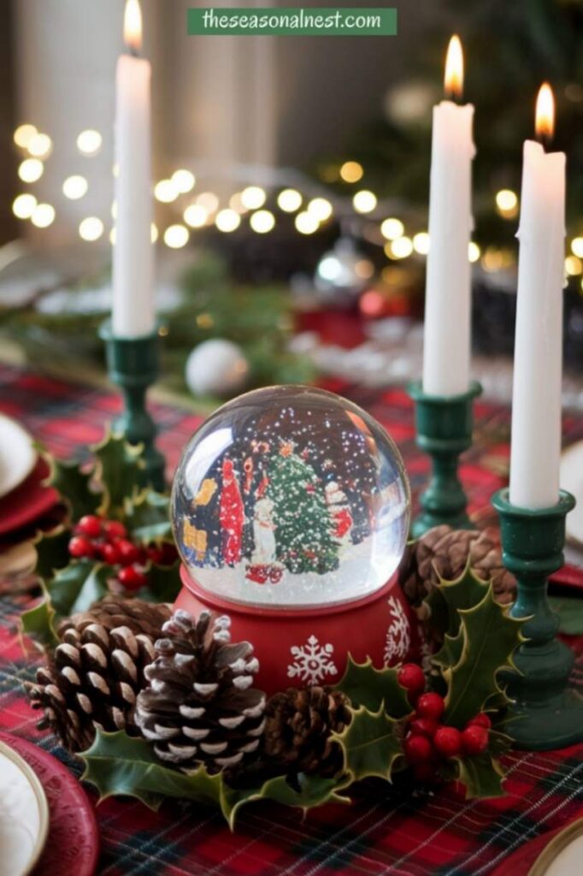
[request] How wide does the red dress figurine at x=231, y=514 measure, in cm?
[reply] 1.1 centimetres wide.
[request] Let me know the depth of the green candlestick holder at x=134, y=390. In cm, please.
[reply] I'd say 107.7 centimetres.
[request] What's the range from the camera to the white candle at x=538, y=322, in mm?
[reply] The depth is 855 millimetres.
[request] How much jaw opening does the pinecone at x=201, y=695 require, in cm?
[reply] I'd estimate 4.9 centimetres.
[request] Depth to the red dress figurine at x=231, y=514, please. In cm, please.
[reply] 85.2 centimetres, roughly.
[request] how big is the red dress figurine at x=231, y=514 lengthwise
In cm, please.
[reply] Around 4.5 centimetres, longest side.
